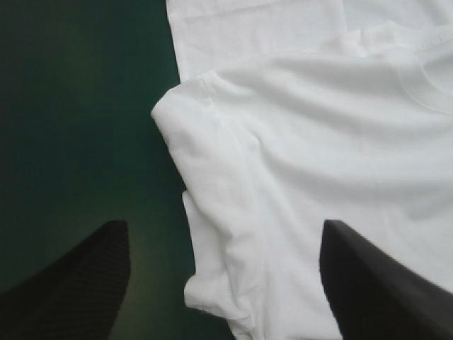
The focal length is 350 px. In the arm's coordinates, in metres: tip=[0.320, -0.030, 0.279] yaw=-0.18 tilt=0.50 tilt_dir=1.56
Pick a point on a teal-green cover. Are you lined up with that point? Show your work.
Teal-green cover: at (71, 106)
Where the gripper would land: (245, 216)
Offset right in the picture ~ -0.167 m
Offset up in the picture ~ 0.109 m
Picture right, in the arm's axes = (cos(yaw), sin(yaw)) = (cos(-0.18), sin(-0.18)) = (0.984, -0.179)
Picture up, in the arm's axes = (-sin(yaw), cos(yaw)) = (0.179, 0.984)
Move = offset right * picture right + offset up * picture up = -0.167 * (0.984, -0.179) + 0.109 * (0.179, 0.984) = (-0.145, 0.137) m
New position = tip + move = (0.320, -0.030) + (-0.145, 0.137) = (0.175, 0.107) m
Distance to move = sqrt((-0.145)**2 + 0.137**2) = 0.199 m
Lined up (within 0.02 m)? 0.199 >= 0.02, so no
